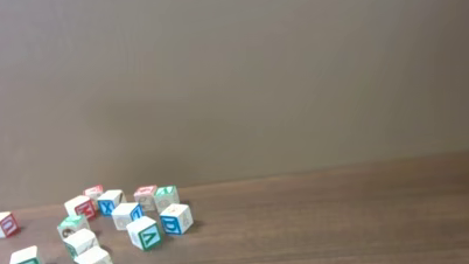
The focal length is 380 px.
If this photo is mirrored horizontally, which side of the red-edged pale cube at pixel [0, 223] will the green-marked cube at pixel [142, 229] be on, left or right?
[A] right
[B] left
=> [B] left
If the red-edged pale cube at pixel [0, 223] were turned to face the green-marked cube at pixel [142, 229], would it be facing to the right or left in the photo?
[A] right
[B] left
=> [A] right
